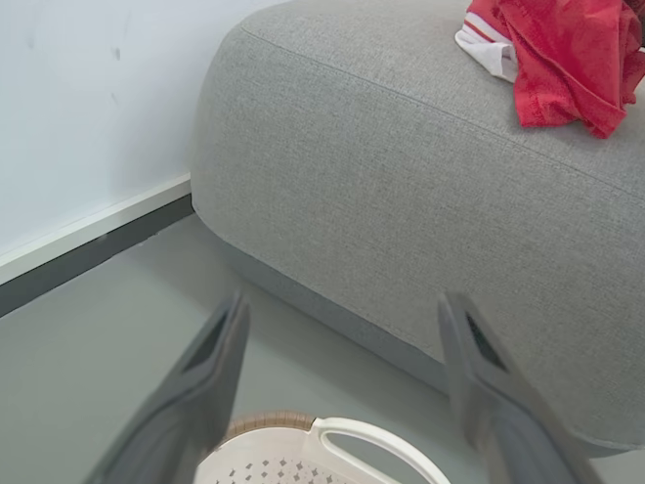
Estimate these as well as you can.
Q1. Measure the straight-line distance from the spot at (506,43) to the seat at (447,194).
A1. 0.14 metres

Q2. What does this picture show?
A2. It shows a gripper's view of a pale basket on the floor in front of grey upholstered furniture with red and white fabric on it.

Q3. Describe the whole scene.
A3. A large grey upholstered piece of furniture stands on a grey floor near a white wall, with red and white cloth lying on top of it. Part of a pale basket with a handle shows at the bottom of the view. Two dark grey gripper fingers reach in from the lower edge.

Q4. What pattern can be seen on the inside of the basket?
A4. Small diamond-shaped holes

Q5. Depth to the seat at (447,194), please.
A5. 0.39 metres

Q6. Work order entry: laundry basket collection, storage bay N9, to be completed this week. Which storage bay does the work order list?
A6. N9

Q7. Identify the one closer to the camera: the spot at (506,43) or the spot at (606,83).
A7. the spot at (606,83)

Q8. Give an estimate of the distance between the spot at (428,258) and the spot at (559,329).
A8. 0.12 metres

